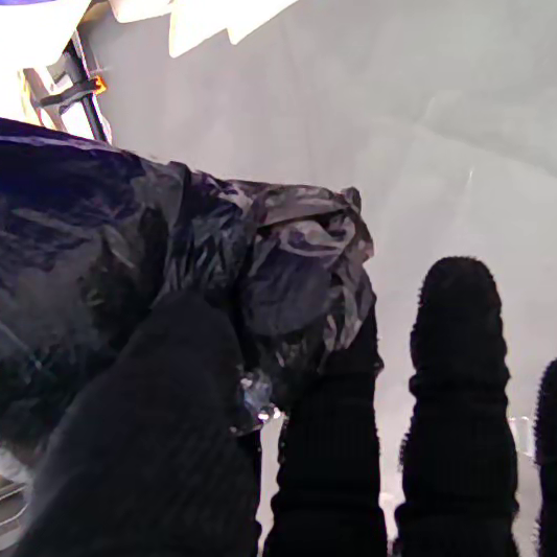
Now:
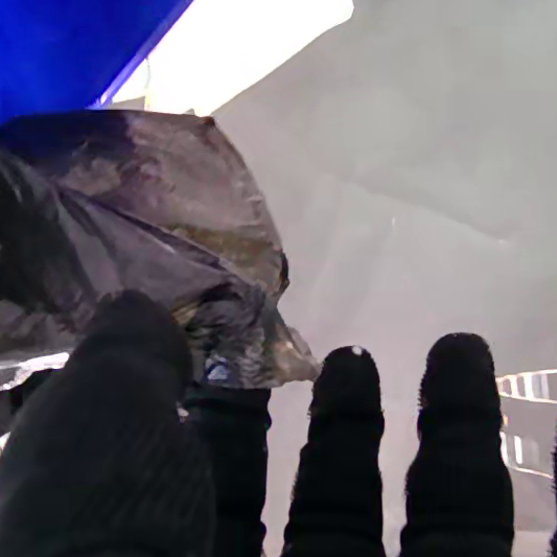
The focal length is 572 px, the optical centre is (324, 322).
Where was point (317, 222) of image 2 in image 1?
[371, 172]
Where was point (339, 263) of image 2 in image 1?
[395, 224]
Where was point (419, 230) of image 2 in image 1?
[503, 187]
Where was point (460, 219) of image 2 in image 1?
out of view
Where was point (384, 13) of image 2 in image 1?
out of view
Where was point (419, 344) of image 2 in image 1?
hidden
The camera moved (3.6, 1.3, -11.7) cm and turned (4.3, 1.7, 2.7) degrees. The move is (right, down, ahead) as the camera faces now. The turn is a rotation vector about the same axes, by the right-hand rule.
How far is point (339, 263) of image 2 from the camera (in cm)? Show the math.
Match in image 1: (395, 224)
Lens distortion: small
Corrected for the turn = (395, 224) rotated by (-4.3, -1.7, -2.7) degrees = (374, 265)
Parallax in x = 374 - 339 = 35 px
Pixels from centre = 374 - 324 = 50 px
Depth = (focal length * move right - pixels from centre * move ahead) / parallax = (572 * 3.6 - 50 * (-11.7)) / 35 = (2059.2 - (-585)) / 35 = 2644.2 / 35 = 75.5 cm
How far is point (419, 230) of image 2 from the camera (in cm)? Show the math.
Match in image 1: (503, 187)
Lens distortion: small
Corrected for the turn = (503, 187) rotated by (-4.3, -1.7, -2.7) degrees = (477, 225)
Parallax in x = 477 - 419 = 58 px
Pixels from centre = 477 - 324 = 153 px
Depth = (focal length * move right - pixels from centre * move ahead) / parallax = (572 * 3.6 - 153 * (-11.7)) / 58 = (2059.2 - (-1790.1)) / 58 = 3849.3 / 58 = 66.4 cm
